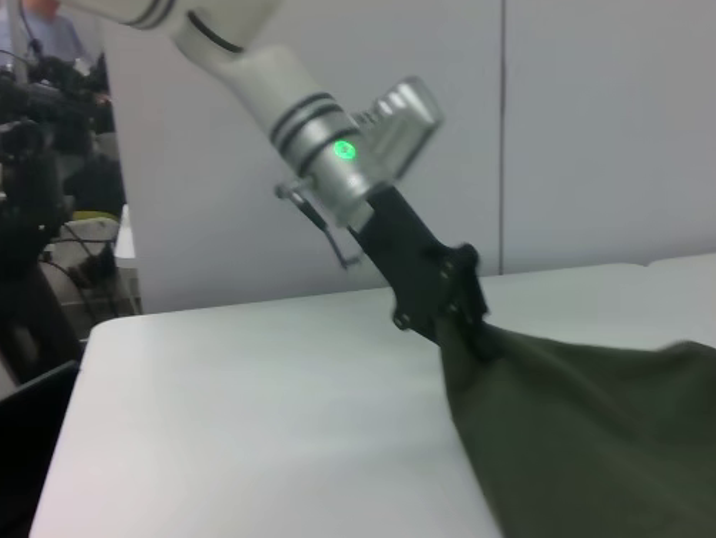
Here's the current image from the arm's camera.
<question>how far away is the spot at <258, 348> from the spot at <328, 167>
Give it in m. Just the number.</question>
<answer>0.261</answer>
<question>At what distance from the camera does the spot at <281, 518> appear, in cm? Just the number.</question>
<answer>53.5</answer>
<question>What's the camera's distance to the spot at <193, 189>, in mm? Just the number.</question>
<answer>917</answer>
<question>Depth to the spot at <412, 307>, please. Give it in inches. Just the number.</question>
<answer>24.5</answer>
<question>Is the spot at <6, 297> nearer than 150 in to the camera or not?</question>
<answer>Yes</answer>
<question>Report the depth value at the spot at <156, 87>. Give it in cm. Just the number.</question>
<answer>87.8</answer>
